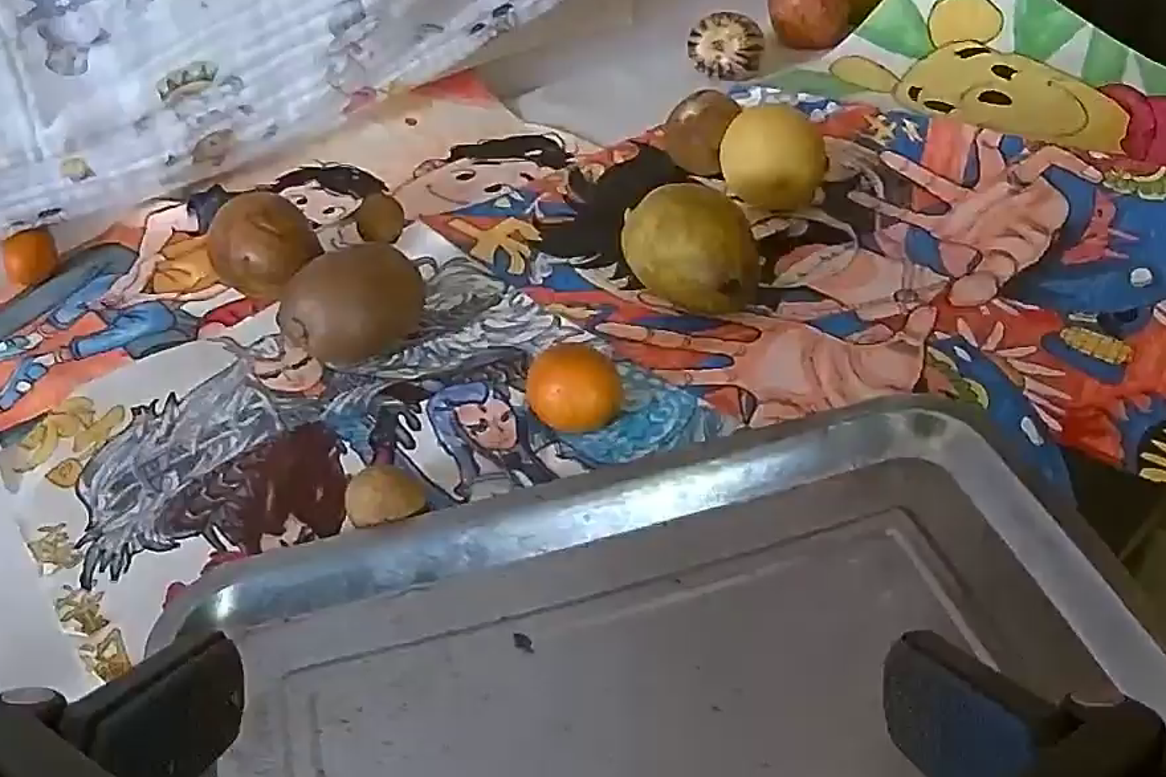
1. Which way along the image's horizontal axis does the tray at (614, 687) need to go to meet the brown round fruit at (349, 304)? Reply with left or right.
Left
2. For the brown round fruit at (349, 304) to reach the tray at (614, 687), which vertical direction in the image does it need to move?
Down
3. Would a finger opening of 110 millimeters be wide enough for the brown round fruit at (349, 304)? Reply YES or NO.
YES
